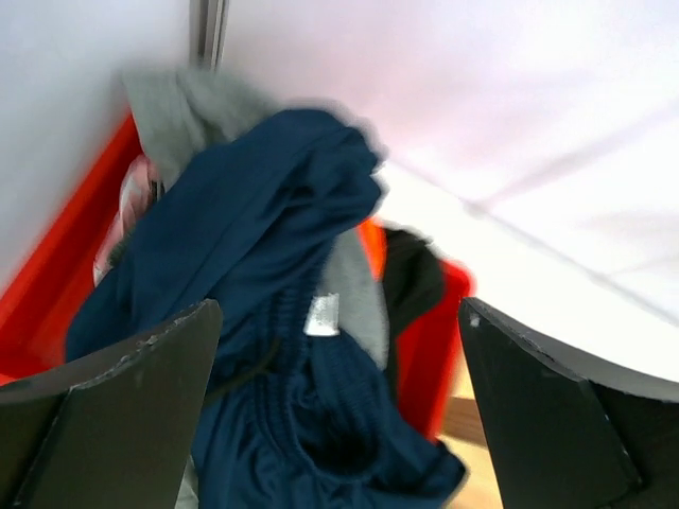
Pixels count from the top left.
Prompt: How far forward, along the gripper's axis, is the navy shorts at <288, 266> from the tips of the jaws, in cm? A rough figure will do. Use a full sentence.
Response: In the gripper's forward direction, the gap from the tips to the navy shorts at <288, 266> measures 10cm.

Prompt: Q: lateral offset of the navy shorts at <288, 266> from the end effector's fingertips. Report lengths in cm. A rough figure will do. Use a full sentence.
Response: The sideways correction needed to align the end effector with the navy shorts at <288, 266> is 4cm to the left.

